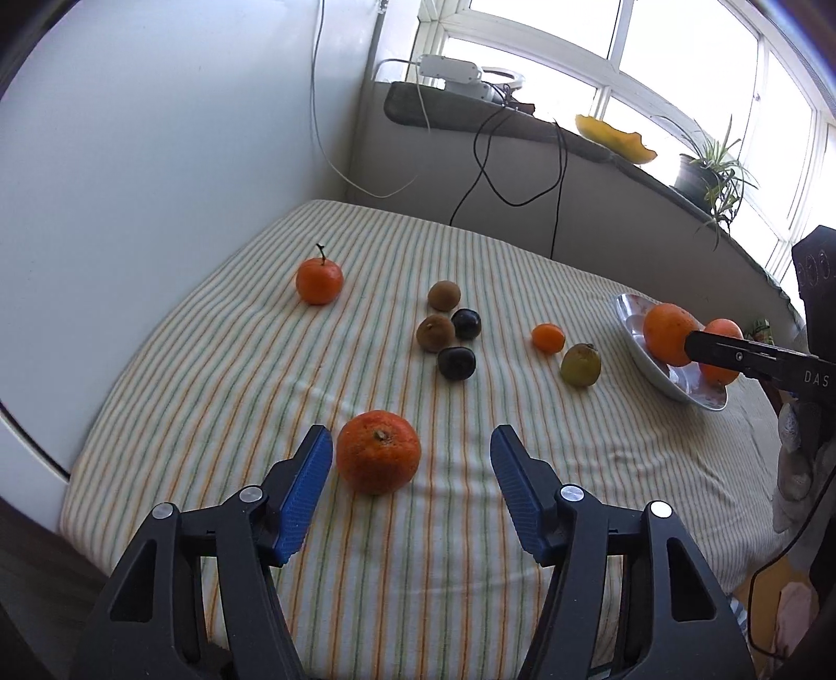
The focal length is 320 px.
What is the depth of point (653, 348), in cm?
26.3
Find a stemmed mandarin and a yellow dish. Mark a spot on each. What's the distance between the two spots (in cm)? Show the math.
Stemmed mandarin: pixel (319, 281), depth ≈ 22.5 cm
Yellow dish: pixel (617, 139), depth ≈ 41.2 cm
Gap in the image plane ≈ 56.6 cm
Depth gap = 41.2 - 22.5 = 18.7 cm
Distance = sqrt(gap in the image plane^2 + depth gap^2) = sqrt(56.6^2 + 18.7^2) = 59.6 cm
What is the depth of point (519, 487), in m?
0.081
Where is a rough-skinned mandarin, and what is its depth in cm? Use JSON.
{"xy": [378, 459], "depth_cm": 12.6}
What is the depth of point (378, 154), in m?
0.502
